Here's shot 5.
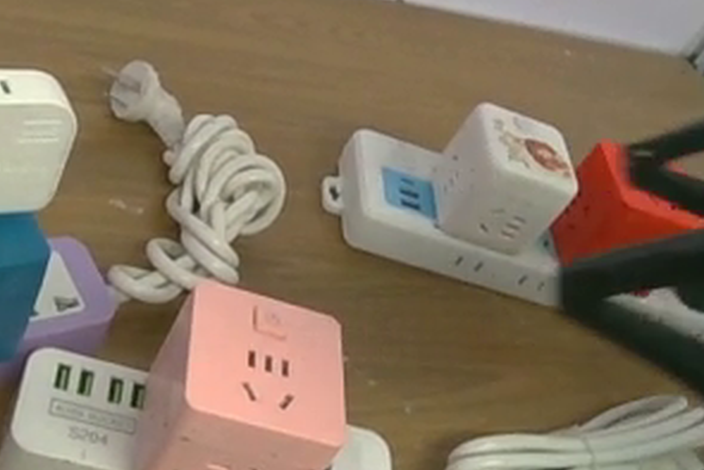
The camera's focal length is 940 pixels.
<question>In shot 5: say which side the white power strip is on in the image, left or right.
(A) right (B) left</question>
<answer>B</answer>
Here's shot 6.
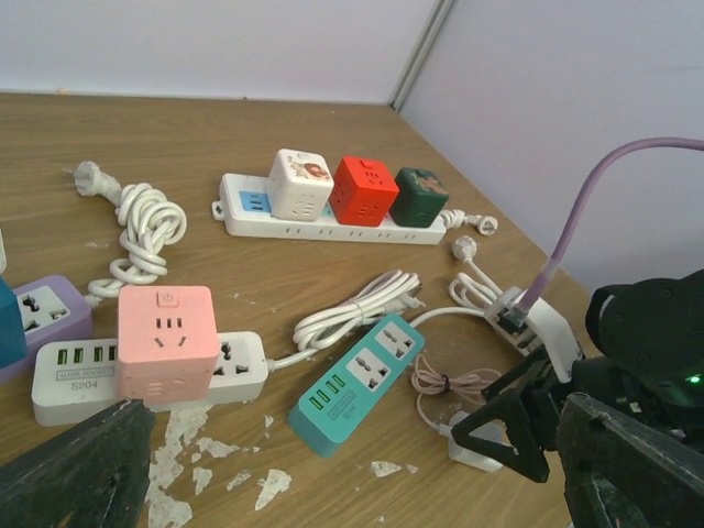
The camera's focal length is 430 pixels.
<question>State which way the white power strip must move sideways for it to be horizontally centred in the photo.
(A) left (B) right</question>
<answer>B</answer>
